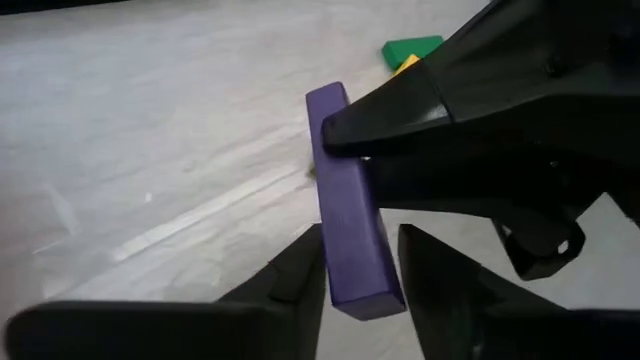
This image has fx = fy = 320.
(1) Is point (72,41) farther from the camera than the purple bar seen at (344,190), or is it the other way around?
Solution: point (72,41)
(2) Distance of point (382,37) from the lens, in centimetres? Just the number.
Solution: 39.6
(3) Depth order question: does point (287,156) come after point (513,147) going away from the camera?
Solution: yes
(4) what depth is point (303,60) at
[centimetres] Just the number.
Solution: 33.9
(5) Point (435,215) is how far from the camera, in centimetres? Just the number.
Solution: 33.8
(6) In this picture, how far from the camera is point (442,202), in centimetres? Just the number.
Solution: 12.1
(7) Distance between the purple bar seen at (344,190) and point (382,37) please
[centimetres] Just the number.
Solution: 35.6
